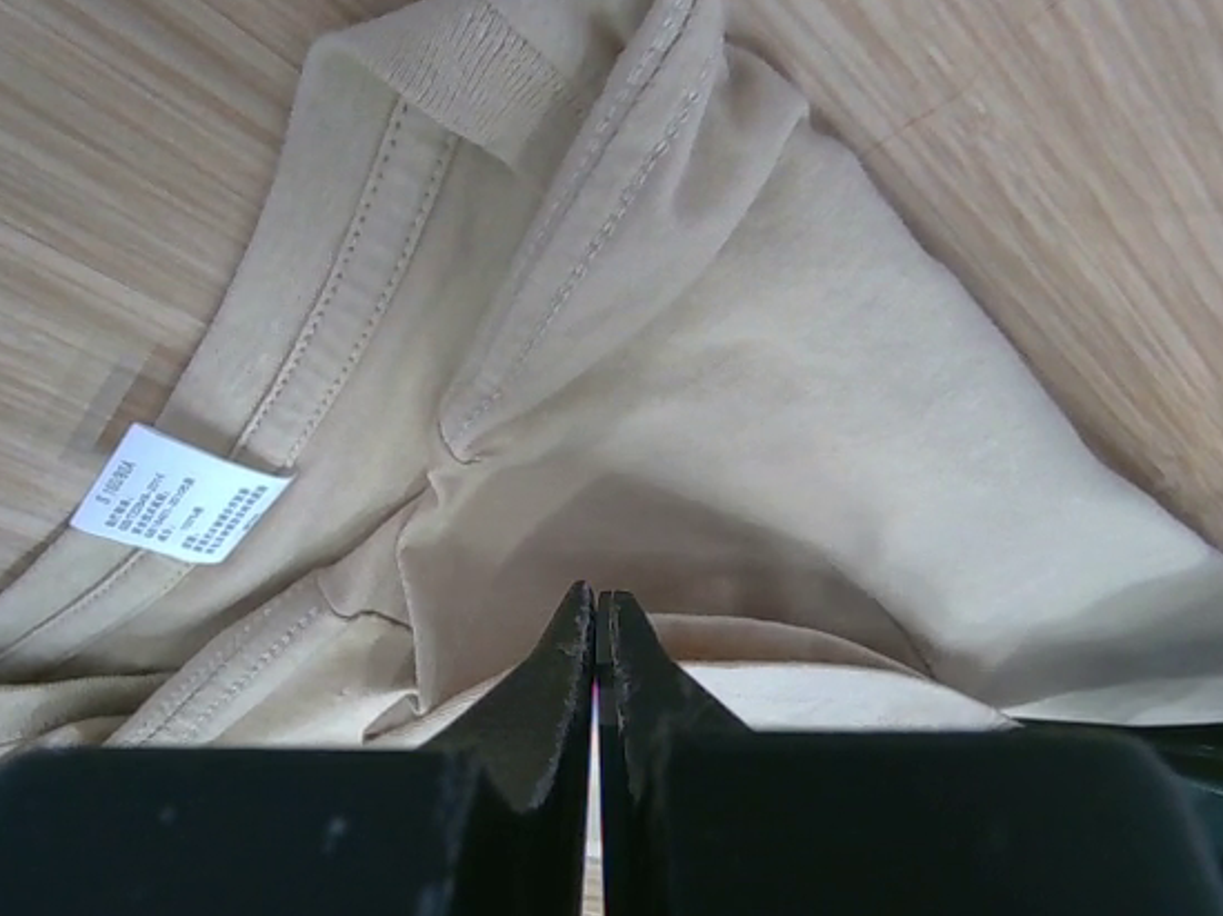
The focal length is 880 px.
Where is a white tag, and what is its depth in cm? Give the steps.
Position in the image: (185, 503)
Edges: (100, 473), (251, 528)
Apparent span = sqrt((251 - 100)**2 + (528 - 473)**2) = 161 px
Physical span ~ 2.9 cm
Depth = focal length * physical span / apparent span = 880 * 2.9 / 161 = 15.9 cm
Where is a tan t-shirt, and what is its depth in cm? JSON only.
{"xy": [570, 314], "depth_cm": 14.1}
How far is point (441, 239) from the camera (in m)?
0.149
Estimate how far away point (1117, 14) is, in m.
0.145
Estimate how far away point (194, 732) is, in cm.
19.5
